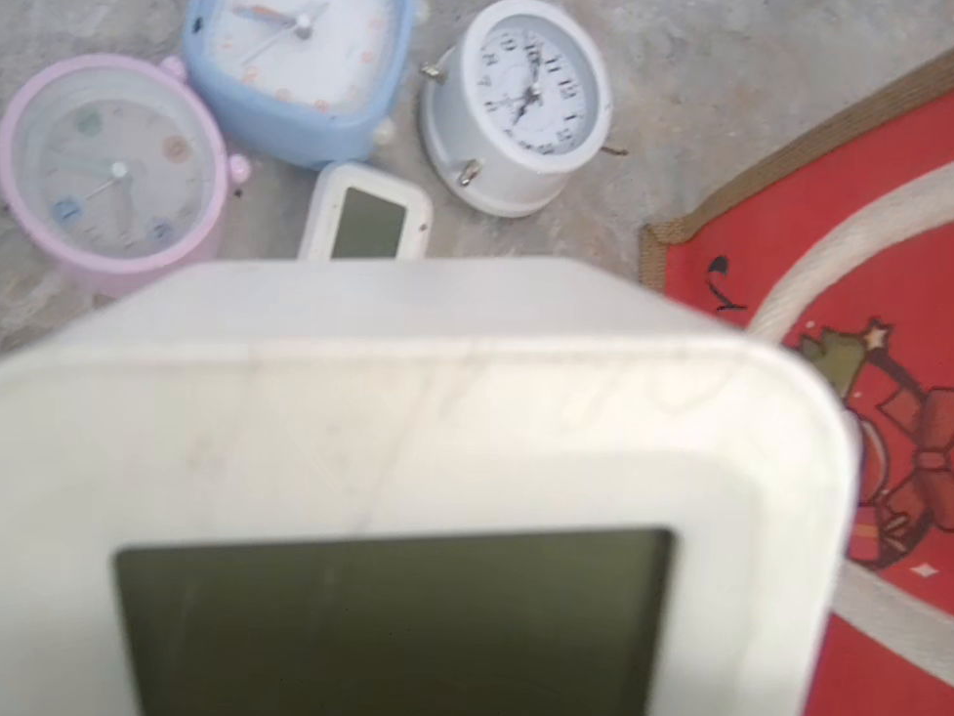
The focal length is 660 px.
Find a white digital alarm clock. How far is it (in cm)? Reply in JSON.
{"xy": [302, 444], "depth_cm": 4.7}
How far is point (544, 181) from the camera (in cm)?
30.8
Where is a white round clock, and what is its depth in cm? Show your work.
Location: (517, 90)
Edges: (442, 178), (587, 35)
Size in pixels = sqrt((587 - 442)^2 + (178 - 35)^2) = 204 px
Actual size ≈ 9.4 cm
Distance from the camera = focal length * actual size / size in pixels = 660 * 9.4 / 204 = 30.4 cm
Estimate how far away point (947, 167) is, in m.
0.193
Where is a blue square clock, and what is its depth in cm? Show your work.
Location: (302, 9)
Edges: (191, 1), (401, 71)
Size in pixels = sqrt((401 - 191)^2 + (71 - 1)^2) = 221 px
Actual size ≈ 8.9 cm
Distance from the camera = focal length * actual size / size in pixels = 660 * 8.9 / 221 = 26.6 cm
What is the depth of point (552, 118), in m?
0.318
